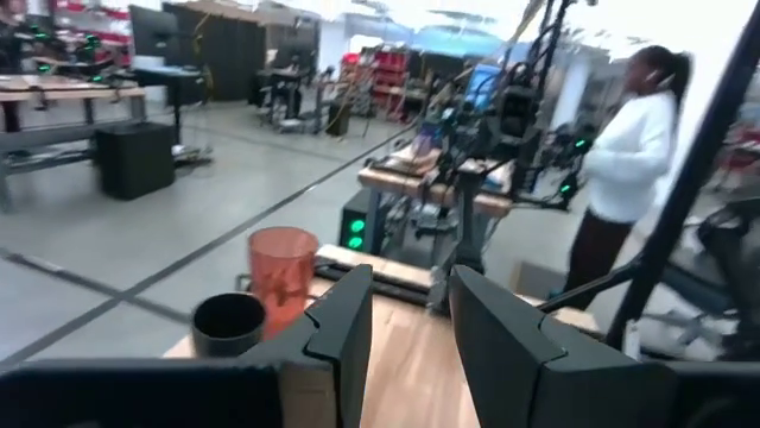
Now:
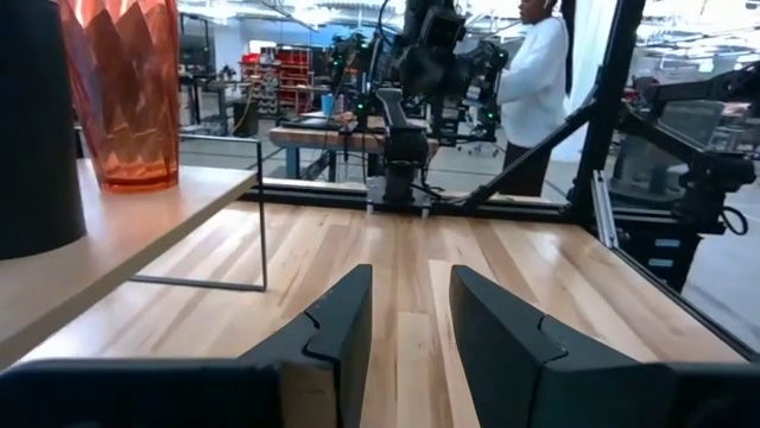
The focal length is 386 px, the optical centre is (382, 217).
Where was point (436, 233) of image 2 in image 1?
hidden
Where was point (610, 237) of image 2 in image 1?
hidden
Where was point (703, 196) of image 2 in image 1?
hidden
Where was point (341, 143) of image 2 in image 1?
[419, 195]
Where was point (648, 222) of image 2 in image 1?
hidden
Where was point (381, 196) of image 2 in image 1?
[440, 301]
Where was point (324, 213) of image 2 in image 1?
[391, 308]
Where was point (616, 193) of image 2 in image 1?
[698, 277]
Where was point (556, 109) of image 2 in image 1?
[638, 192]
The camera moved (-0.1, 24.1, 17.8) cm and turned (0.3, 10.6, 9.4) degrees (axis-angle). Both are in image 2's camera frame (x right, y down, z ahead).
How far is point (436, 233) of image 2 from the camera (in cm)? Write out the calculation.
Match in image 1: hidden, so can't triangulate
Depth ≈ 68.7 cm
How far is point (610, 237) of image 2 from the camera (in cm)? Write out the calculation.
Match in image 1: hidden, so can't triangulate
Depth ≈ 67.6 cm
